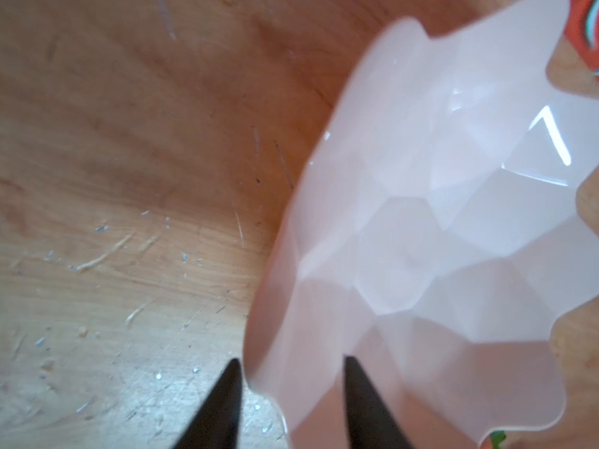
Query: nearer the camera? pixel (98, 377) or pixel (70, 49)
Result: Out of pixel (98, 377) and pixel (70, 49), closest to the camera is pixel (70, 49).
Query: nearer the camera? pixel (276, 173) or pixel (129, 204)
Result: Out of pixel (276, 173) and pixel (129, 204), closest to the camera is pixel (129, 204).
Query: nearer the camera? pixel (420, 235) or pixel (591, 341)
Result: Out of pixel (420, 235) and pixel (591, 341), closest to the camera is pixel (420, 235).
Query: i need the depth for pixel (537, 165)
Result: Pixel (537, 165) sits 18.4 cm from the camera.
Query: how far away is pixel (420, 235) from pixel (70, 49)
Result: distance from pixel (70, 49) to pixel (420, 235) is roughly 21.5 cm
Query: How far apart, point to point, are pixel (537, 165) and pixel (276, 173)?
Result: The direct distance between pixel (537, 165) and pixel (276, 173) works out to 17.8 cm.
